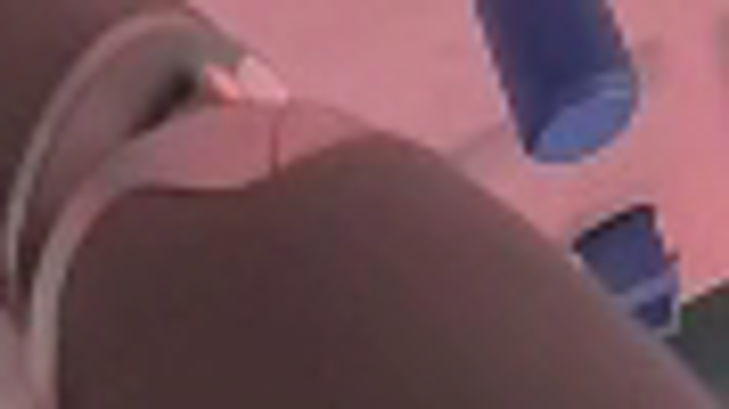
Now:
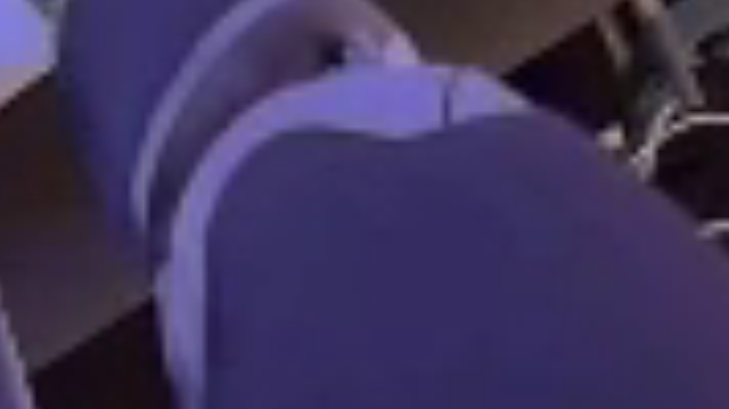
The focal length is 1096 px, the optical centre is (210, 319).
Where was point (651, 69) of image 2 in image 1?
out of view
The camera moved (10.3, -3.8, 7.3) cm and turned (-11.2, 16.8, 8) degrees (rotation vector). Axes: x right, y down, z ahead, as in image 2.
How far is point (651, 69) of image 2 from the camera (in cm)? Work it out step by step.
In image 1: out of view, so can't triangulate
Estimated depth ≈ 135.1 cm
